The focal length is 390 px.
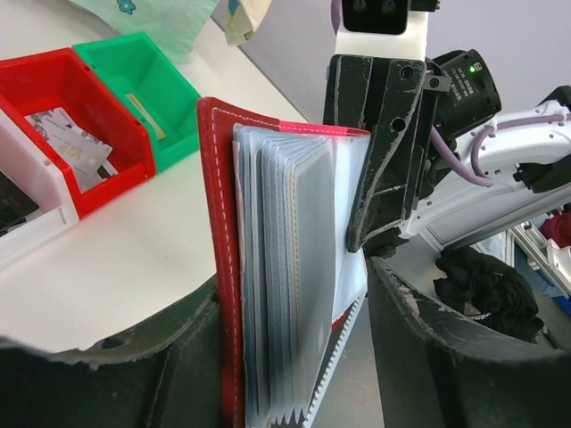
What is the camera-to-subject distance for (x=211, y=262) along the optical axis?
1.837ft

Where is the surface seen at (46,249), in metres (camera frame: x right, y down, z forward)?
(-0.265, 0.039, 0.446)

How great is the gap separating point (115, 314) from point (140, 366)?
44.5 centimetres

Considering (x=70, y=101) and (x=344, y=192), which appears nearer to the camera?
(x=344, y=192)

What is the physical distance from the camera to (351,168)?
191 millimetres

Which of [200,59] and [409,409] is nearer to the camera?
[409,409]

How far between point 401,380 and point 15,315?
17.47 inches

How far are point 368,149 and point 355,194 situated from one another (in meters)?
0.03

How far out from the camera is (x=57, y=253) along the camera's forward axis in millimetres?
450

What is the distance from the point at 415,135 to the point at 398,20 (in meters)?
0.07

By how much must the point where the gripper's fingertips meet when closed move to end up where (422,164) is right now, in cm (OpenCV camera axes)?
(8.4, -5.2, 10.4)

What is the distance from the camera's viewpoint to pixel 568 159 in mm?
435

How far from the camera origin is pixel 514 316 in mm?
877

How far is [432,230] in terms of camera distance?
0.96 metres

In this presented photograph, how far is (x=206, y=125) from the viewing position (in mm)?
106

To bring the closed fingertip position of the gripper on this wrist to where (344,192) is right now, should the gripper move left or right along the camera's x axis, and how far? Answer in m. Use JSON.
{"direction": "right", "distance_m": 0.020}

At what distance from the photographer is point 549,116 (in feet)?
1.36

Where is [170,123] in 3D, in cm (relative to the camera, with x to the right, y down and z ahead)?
(-18.1, -14.4, 62.5)

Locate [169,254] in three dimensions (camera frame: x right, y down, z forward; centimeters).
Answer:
(-15.5, 5.4, 52.7)

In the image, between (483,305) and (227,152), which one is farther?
(483,305)

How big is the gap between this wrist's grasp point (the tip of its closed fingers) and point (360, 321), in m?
0.57

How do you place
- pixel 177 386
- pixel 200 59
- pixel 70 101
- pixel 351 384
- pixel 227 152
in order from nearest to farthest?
pixel 177 386, pixel 227 152, pixel 70 101, pixel 351 384, pixel 200 59

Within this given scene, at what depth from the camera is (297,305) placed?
0.12 m

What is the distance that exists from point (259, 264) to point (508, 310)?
950 mm

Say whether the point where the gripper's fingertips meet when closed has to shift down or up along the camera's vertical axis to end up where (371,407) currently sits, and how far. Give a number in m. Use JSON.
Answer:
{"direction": "down", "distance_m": 0.294}

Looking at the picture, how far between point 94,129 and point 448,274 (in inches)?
30.24

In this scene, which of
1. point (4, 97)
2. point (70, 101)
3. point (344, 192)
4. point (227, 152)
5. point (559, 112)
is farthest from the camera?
point (70, 101)
